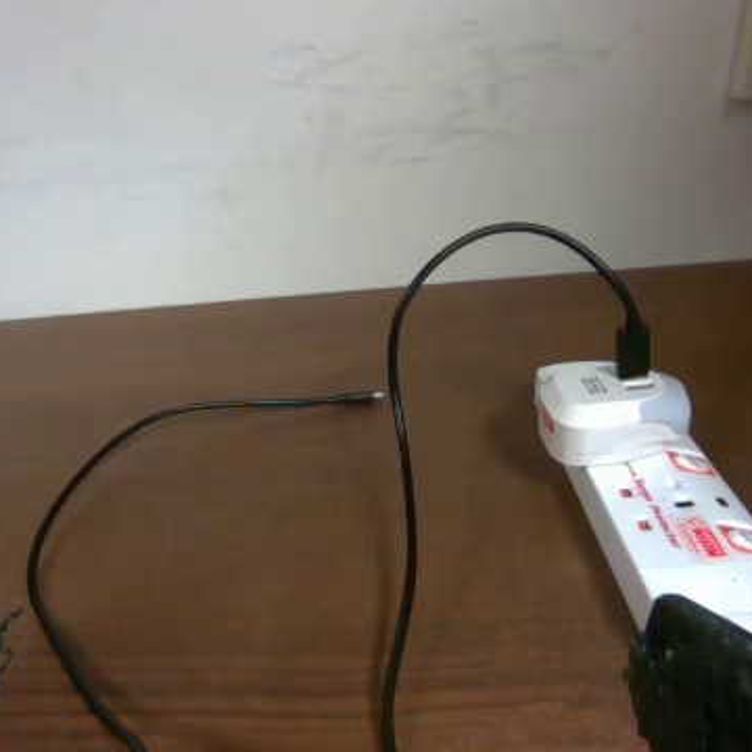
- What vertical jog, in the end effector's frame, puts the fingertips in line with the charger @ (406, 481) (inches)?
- down by 6 inches
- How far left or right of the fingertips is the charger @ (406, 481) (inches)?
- right by 2 inches
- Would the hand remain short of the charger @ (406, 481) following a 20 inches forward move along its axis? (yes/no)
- no
